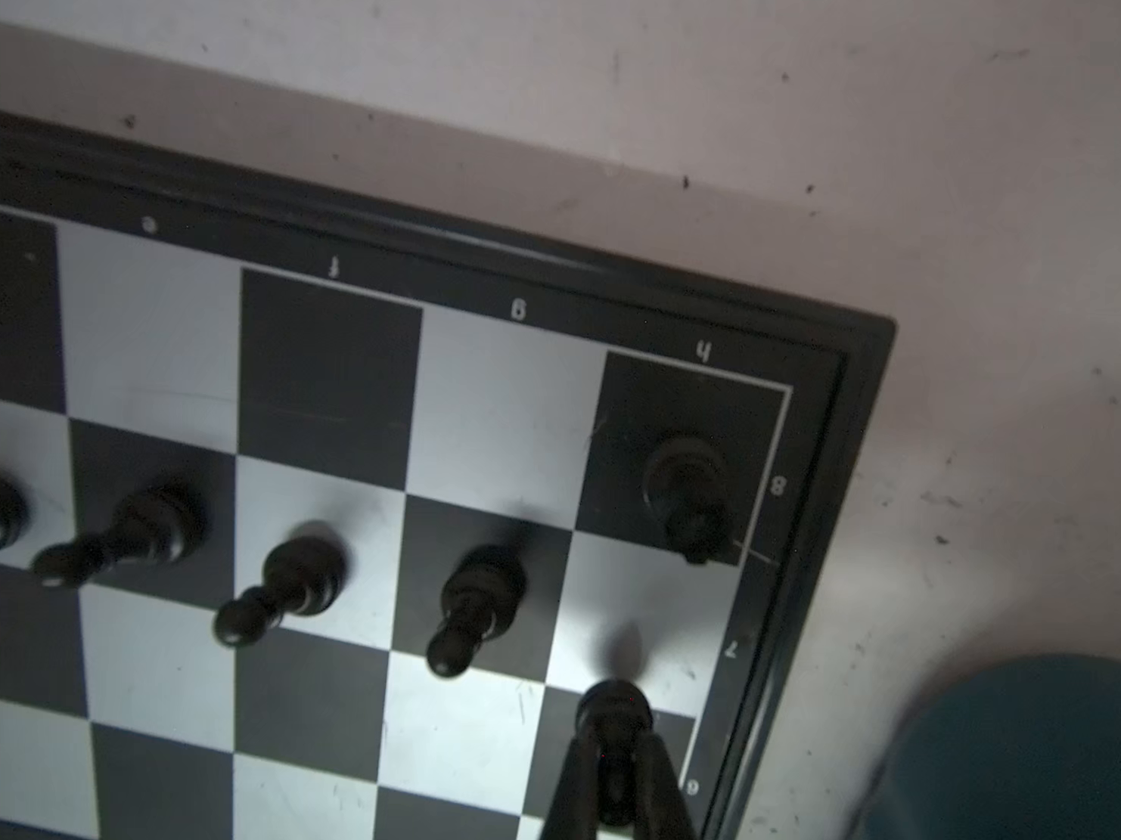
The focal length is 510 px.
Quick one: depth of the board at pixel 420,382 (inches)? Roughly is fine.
4 inches
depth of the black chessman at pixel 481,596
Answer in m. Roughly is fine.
0.10 metres
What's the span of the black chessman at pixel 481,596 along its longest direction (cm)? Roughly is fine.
3 centimetres
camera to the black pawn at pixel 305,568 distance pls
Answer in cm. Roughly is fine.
10 centimetres
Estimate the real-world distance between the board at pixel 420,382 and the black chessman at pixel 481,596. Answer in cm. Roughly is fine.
4 centimetres
